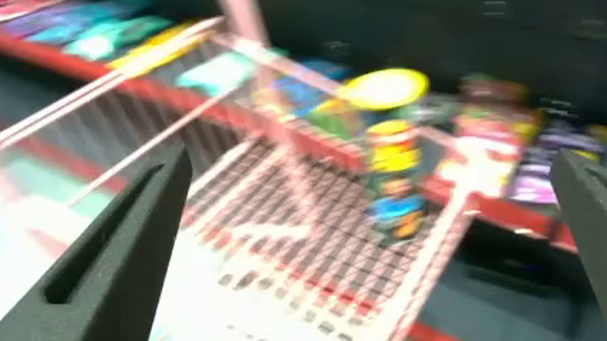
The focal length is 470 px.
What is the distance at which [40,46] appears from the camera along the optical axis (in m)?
1.240

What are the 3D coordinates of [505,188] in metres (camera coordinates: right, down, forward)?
(0.336, 0.030, 0.747)

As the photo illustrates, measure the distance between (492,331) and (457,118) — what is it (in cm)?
48.0

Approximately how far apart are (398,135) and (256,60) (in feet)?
0.934

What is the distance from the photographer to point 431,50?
3.182ft

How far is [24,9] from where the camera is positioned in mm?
1406

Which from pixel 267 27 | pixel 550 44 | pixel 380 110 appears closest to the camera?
pixel 380 110

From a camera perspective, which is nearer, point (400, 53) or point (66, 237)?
point (66, 237)

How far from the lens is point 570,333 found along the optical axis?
37.98 inches

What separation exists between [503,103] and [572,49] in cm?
15.9

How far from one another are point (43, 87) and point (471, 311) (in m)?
1.769

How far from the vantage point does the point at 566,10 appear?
2.591 ft

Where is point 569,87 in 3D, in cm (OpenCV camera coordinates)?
(51.6, -16.1, 86.4)

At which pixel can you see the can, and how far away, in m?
[390,162], 0.510 m

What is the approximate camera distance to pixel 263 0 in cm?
112.0

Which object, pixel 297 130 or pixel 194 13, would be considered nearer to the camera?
pixel 297 130

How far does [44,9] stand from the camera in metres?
1.395

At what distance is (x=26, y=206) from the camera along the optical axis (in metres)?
0.467
